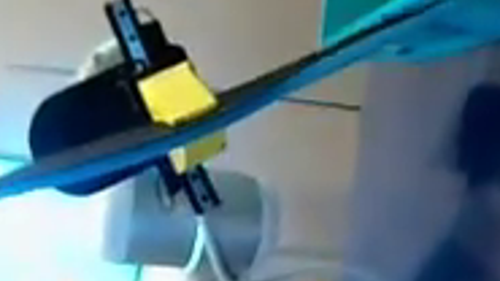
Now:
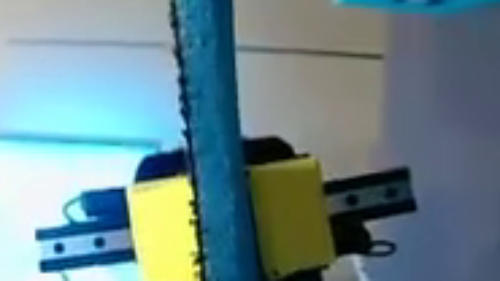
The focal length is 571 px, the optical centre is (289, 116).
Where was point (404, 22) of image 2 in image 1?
[380, 74]
